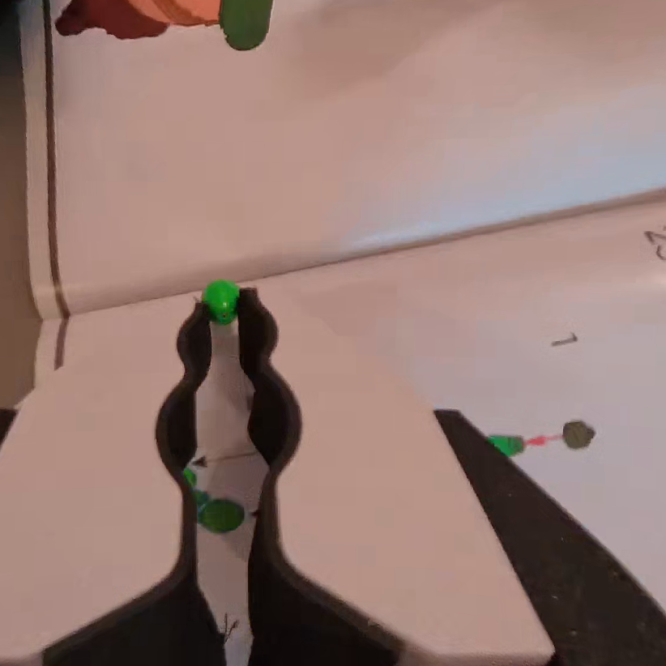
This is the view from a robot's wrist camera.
Which of the surface at 163,327 and the open instruction booklet @ 382,113 is the camera farther from?
Answer:
open instruction booklet @ 382,113
How far is it from the surface at 331,292 over to the open instruction booklet @ 382,113? (Unit: cm)
Answer:
4.8
is the surface at 660,23 further away than 10 cm from cam
Answer:
yes
